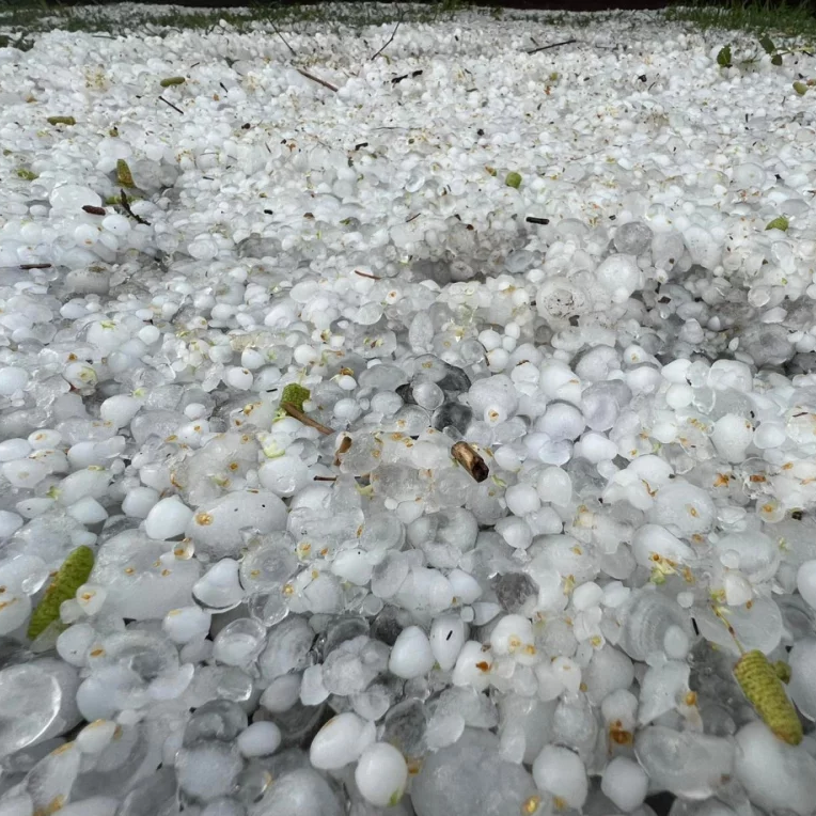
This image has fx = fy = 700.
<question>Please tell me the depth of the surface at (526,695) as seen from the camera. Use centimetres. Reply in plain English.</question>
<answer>In camera coordinates, the surface at (526,695) has a depth of 11.3 centimeters.</answer>
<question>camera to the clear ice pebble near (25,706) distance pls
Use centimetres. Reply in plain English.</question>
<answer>The range from the camera to the clear ice pebble near (25,706) is 10.7 centimeters.</answer>
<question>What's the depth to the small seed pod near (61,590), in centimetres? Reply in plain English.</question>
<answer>The camera is separated from the small seed pod near (61,590) by 12.0 centimeters.</answer>
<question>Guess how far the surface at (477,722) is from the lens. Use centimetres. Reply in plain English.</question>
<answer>Relative to the camera, the surface at (477,722) sits at a depth of 11.2 centimeters.</answer>
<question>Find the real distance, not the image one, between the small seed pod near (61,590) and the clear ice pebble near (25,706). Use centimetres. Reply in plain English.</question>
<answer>The distance from the small seed pod near (61,590) to the clear ice pebble near (25,706) is 2.0 centimeters.</answer>
